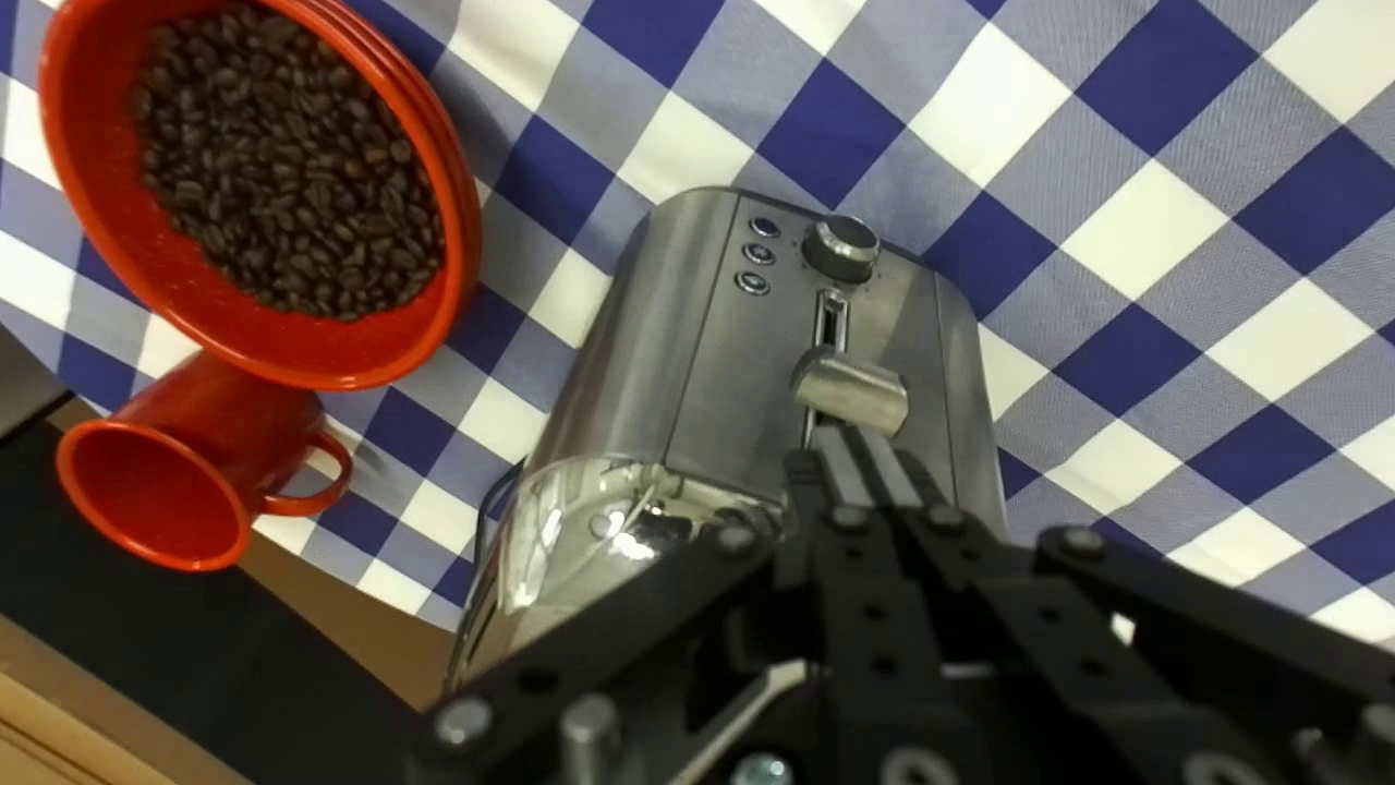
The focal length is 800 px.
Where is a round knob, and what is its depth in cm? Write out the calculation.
Position in the image: (842, 250)
Edges: (806, 235), (875, 260)
Apparent size = √((875 − 806)² + (260 − 235)²) = 73 px
Real size ≈ 2.6 cm
Distance from the camera = focal length × real size ÷ apparent size = 800 × 2.6 ÷ 73 = 28.5 cm
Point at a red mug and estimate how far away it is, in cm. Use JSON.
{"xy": [230, 425], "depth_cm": 37.9}
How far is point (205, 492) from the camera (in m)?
0.42
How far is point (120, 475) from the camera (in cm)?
39.8
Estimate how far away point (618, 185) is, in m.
0.34
